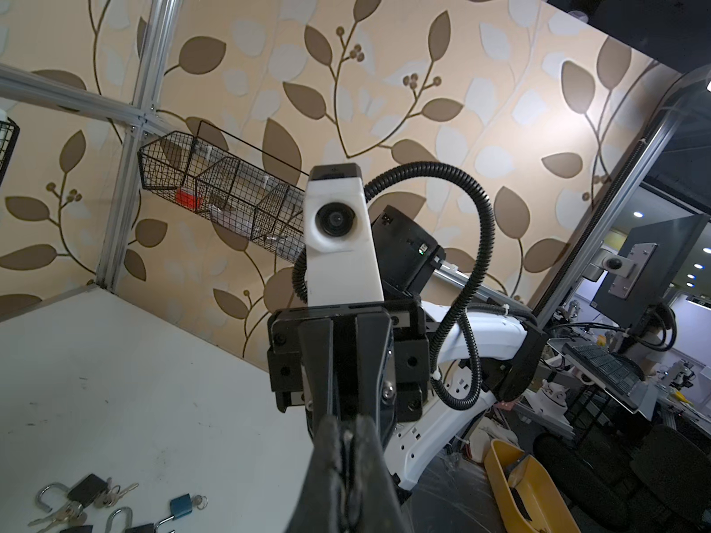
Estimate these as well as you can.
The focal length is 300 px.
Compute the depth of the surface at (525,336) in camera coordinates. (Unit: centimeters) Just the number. 43.5
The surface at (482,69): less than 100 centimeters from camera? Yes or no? Yes.
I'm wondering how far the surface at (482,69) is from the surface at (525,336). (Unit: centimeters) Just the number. 50.7
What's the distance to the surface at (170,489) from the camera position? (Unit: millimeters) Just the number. 445
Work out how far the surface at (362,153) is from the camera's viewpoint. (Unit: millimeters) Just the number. 674
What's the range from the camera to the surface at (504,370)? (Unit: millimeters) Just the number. 450
